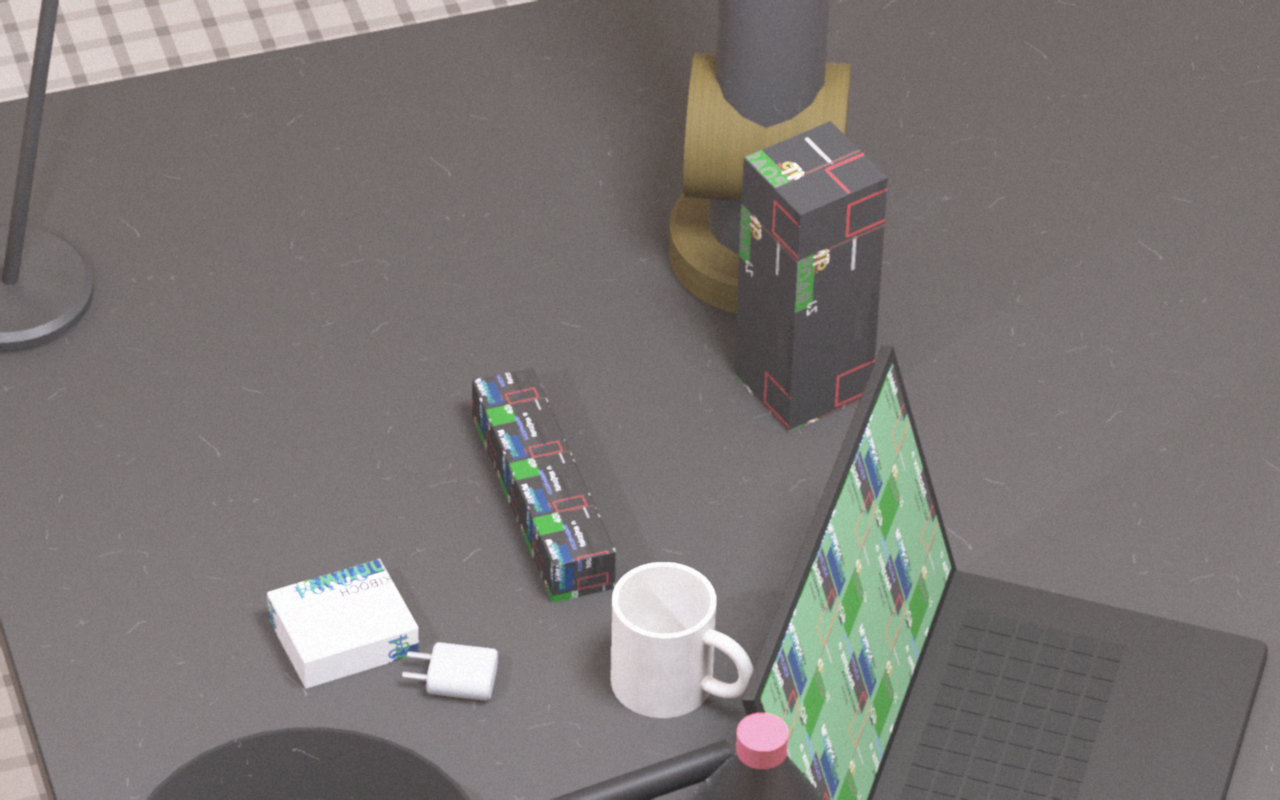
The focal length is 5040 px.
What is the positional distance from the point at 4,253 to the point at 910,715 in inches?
30.71

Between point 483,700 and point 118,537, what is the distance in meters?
0.30

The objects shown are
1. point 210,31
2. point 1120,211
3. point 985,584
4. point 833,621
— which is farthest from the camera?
point 210,31

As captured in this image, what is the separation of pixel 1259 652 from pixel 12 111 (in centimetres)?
105.4

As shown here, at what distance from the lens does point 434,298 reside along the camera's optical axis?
3.68 m

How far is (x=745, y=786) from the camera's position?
2.98m

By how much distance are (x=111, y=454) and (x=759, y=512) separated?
1.508 ft

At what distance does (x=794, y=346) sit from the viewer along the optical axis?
3.53 m

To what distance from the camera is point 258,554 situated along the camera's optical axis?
349.4 centimetres

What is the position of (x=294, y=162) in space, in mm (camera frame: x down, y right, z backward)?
(-178, -259, -3787)

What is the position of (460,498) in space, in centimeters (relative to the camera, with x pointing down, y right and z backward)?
(6.9, -12.6, -353.6)

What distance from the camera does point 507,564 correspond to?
11.454 ft

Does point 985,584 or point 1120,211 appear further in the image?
point 1120,211

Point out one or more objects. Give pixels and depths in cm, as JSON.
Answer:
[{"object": "box", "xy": [543, 485], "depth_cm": 349.4}]

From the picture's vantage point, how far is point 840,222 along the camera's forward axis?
11.392 feet

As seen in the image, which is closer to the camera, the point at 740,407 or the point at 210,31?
the point at 740,407

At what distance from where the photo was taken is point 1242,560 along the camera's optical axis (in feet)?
11.51

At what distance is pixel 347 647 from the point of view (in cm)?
339.5
